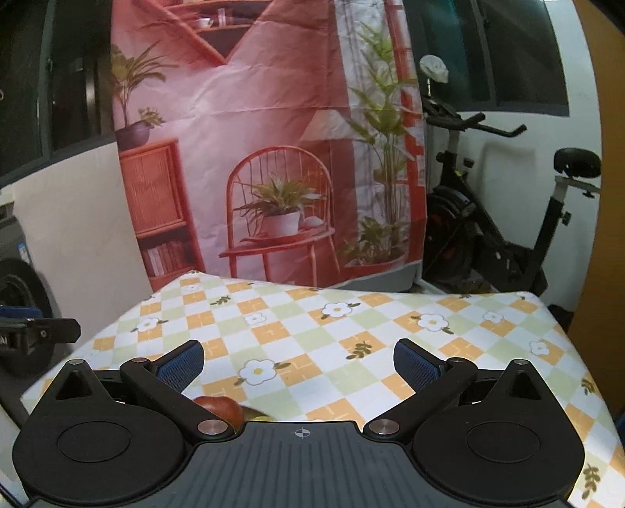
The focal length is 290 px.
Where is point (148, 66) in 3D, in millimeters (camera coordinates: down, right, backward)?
(-683, -499, -686)

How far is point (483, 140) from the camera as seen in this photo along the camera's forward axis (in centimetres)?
118.6

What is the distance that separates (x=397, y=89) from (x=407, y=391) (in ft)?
3.954

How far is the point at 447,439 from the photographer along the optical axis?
0.047 m

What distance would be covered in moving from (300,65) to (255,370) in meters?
1.015

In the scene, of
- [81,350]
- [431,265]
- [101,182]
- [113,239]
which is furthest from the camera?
[431,265]

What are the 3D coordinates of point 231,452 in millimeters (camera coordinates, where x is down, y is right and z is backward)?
(35, -13, -49)

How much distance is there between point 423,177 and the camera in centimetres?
122.5

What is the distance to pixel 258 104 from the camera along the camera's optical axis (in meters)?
0.879

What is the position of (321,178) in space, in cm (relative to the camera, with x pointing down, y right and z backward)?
(-35.6, 8.3, -106.5)

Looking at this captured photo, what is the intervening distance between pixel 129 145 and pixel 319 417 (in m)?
0.934

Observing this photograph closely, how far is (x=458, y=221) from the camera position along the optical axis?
46.58 inches

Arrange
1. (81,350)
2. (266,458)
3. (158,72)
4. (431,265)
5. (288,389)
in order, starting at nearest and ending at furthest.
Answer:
(266,458) → (288,389) → (81,350) → (158,72) → (431,265)

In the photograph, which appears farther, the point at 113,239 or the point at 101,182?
the point at 113,239

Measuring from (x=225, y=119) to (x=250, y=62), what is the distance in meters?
0.232

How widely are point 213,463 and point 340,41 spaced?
1.272m

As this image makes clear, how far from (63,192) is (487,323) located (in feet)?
5.040

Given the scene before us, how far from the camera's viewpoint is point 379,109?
1.040m

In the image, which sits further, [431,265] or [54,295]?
[431,265]

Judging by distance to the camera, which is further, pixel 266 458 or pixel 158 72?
pixel 158 72

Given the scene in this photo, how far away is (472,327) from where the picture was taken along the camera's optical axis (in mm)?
432

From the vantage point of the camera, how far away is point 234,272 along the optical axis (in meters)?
1.069

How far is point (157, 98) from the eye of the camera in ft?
2.442
